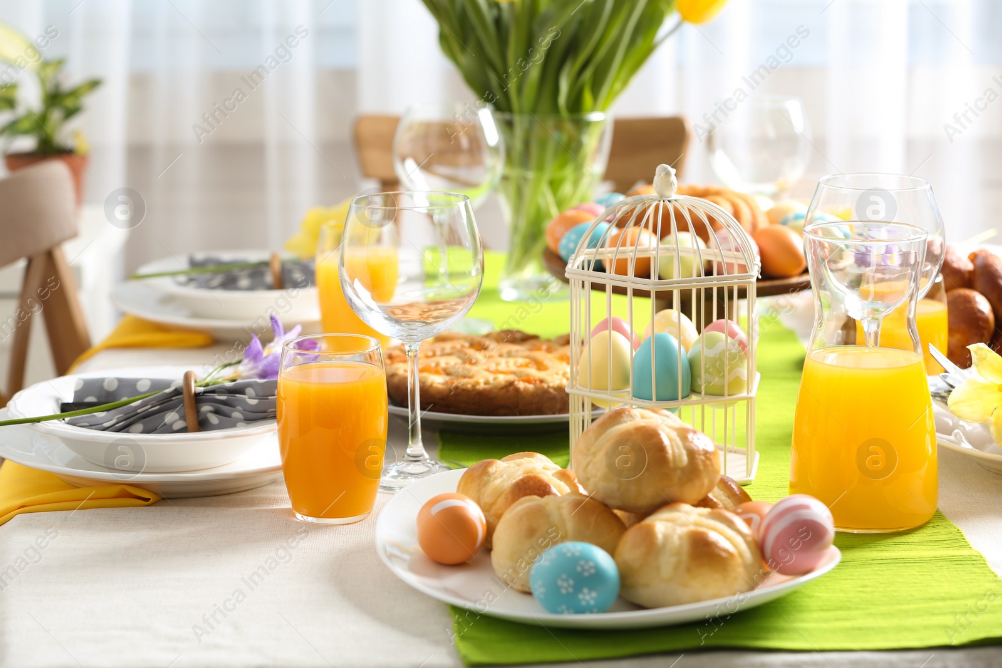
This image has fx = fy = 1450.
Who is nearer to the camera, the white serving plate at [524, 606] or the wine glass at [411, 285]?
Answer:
the white serving plate
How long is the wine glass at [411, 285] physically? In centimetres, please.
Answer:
around 20.1 centimeters
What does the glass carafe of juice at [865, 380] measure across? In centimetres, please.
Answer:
around 7.8 centimeters
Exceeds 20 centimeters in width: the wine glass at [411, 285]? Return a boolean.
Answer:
false
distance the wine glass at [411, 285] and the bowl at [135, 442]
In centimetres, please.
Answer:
around 22.1 centimeters
